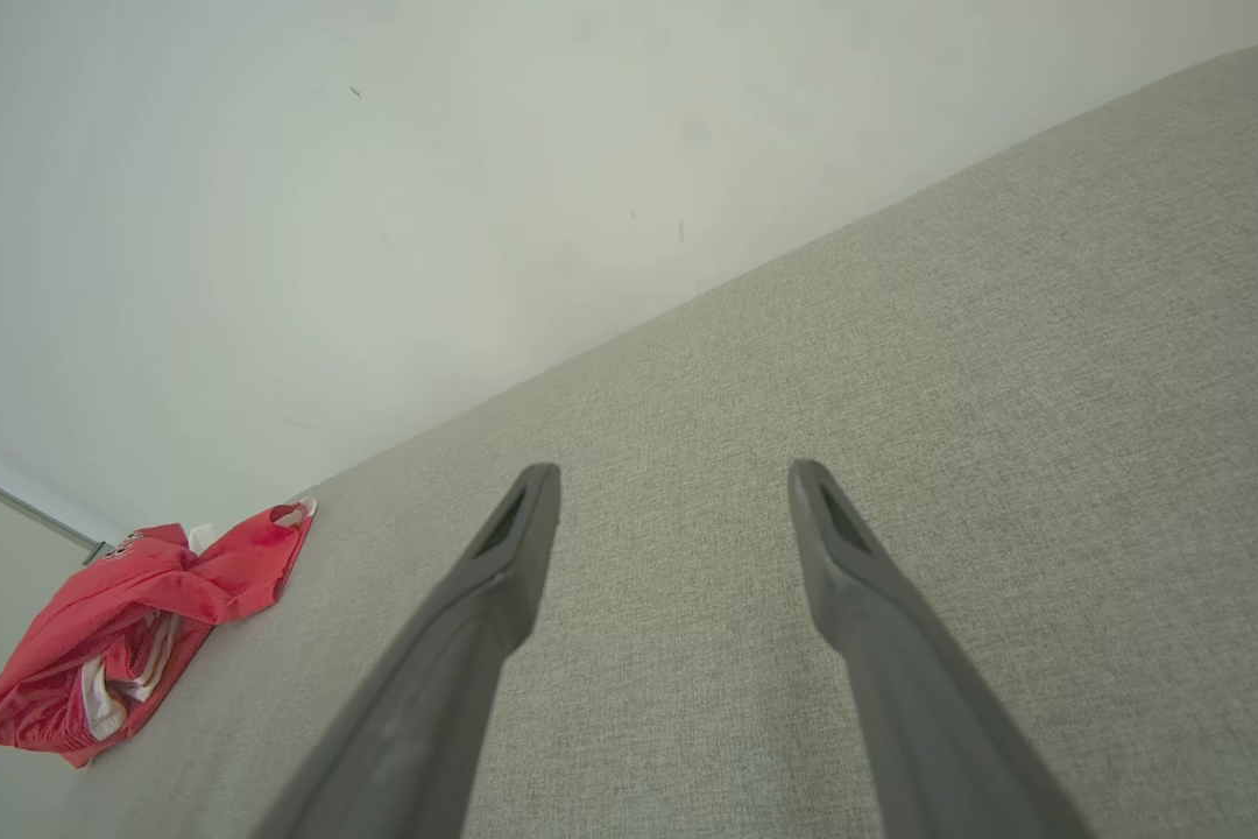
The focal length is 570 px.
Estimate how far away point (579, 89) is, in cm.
46.5
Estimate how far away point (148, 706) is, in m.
0.396
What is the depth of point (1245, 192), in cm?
23.2
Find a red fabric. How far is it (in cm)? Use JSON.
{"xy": [152, 578], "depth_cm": 39.4}
